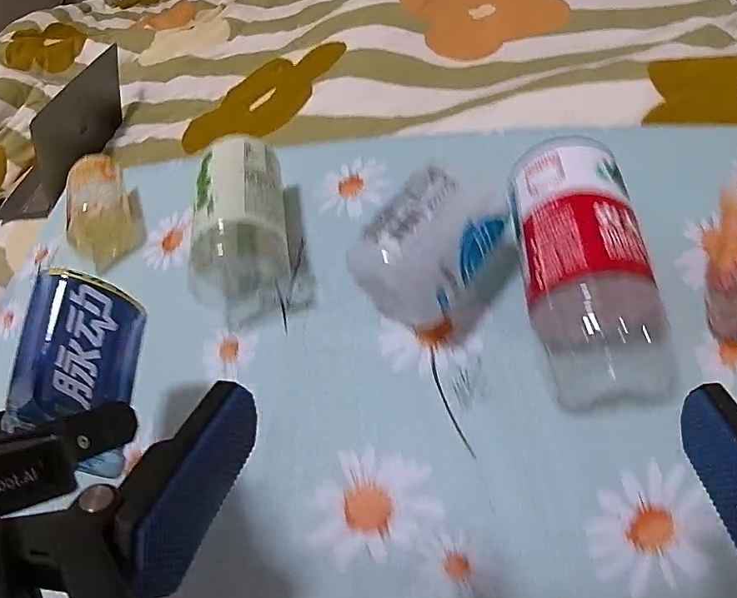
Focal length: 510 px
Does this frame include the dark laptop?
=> Yes.
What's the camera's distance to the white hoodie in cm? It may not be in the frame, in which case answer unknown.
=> unknown
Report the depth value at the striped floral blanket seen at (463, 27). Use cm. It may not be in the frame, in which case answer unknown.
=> Approx. 74.6 cm.
